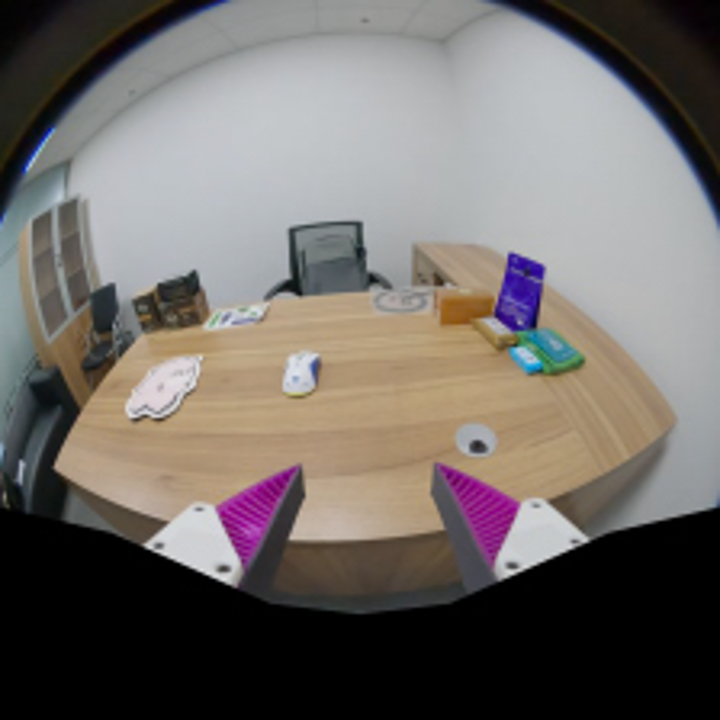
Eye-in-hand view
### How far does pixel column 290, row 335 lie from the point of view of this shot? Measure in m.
0.688 m.

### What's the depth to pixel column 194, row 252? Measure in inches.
69.7 in.

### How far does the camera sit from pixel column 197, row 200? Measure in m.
1.557 m.

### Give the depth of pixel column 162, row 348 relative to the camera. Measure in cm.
68.5 cm.

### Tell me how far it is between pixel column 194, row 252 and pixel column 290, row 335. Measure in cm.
172.4 cm.

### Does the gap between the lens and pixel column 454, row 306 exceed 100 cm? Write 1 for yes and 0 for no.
0

